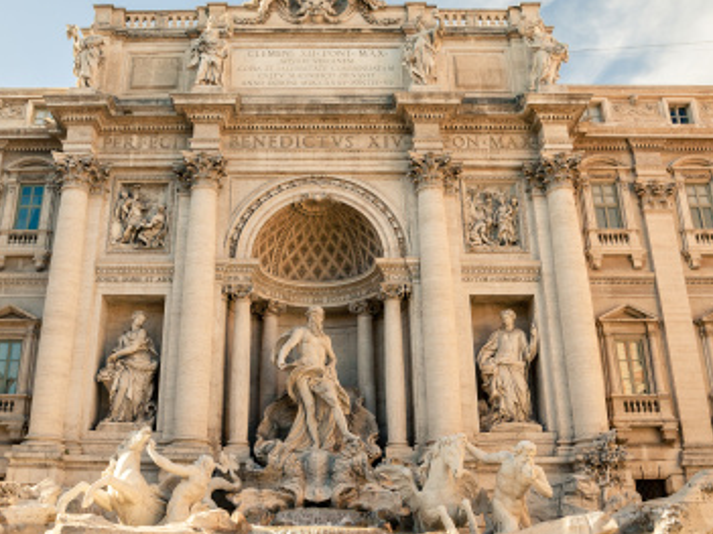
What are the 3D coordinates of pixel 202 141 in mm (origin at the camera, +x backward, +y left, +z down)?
(-19595, 4452, -3580)

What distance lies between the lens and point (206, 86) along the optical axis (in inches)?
792

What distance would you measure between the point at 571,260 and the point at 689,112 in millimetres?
7474

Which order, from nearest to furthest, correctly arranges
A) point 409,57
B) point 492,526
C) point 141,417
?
point 492,526 → point 141,417 → point 409,57

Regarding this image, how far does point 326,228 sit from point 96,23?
9.66 m

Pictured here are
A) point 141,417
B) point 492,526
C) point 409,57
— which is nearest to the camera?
point 492,526

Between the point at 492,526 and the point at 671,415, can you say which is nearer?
the point at 492,526

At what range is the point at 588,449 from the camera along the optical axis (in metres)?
16.8

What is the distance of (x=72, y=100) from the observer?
19.5 meters

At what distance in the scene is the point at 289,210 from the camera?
66.0ft

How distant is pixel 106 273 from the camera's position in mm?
18860

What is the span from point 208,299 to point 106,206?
14.7ft

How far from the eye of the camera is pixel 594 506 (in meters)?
15.7

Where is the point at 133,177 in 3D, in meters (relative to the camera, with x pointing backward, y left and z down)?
(-20.00, 6.62, -2.62)

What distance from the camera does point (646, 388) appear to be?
63.4ft

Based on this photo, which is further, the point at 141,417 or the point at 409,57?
the point at 409,57

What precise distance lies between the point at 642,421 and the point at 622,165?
7812 millimetres

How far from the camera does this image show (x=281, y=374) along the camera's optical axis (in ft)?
60.4

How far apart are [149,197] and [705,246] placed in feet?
53.7

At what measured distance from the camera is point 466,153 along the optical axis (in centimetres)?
2076

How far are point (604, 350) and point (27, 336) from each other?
53.0ft

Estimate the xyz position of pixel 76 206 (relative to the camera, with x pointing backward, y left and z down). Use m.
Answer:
(-18.92, 7.90, -1.70)

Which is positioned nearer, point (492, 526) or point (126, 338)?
point (492, 526)
